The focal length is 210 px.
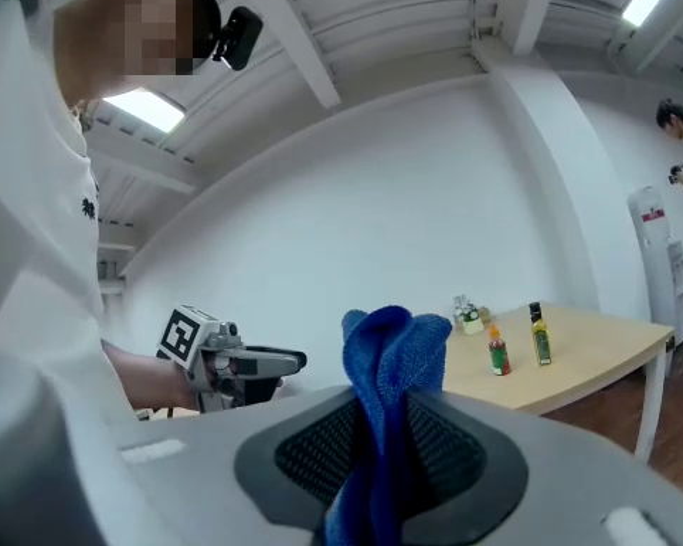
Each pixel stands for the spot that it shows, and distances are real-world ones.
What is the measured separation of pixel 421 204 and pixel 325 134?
1.024m

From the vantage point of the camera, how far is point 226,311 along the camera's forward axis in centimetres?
194.1

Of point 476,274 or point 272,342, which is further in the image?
point 272,342

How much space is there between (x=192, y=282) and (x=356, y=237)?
1843mm

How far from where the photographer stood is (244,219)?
1884 millimetres

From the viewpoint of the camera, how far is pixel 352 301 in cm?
152.2

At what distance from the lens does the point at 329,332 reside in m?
1.578

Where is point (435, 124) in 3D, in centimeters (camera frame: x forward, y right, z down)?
(133.7, 67.2, -115.4)

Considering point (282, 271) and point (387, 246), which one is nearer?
point (387, 246)

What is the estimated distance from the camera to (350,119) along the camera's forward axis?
1.570 m

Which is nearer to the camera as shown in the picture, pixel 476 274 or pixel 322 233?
pixel 476 274

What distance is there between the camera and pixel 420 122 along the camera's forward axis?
1378 millimetres

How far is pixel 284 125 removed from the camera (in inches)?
65.57

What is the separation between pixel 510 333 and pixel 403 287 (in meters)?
0.745

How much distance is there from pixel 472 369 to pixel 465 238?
3.056 feet

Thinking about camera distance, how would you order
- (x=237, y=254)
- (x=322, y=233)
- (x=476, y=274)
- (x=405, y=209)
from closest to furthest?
(x=476, y=274) → (x=405, y=209) → (x=322, y=233) → (x=237, y=254)

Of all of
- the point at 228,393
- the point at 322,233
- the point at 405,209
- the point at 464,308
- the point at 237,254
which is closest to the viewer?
the point at 228,393

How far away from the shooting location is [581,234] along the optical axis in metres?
0.786

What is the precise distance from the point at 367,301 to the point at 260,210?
3.969 ft

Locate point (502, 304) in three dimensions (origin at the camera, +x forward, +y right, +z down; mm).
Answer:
(1164, 1063, 210)

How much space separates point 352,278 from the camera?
60.10 inches

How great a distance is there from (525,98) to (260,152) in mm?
2138

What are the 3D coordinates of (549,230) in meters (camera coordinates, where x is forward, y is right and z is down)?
(1.045, 1.420, -0.314)
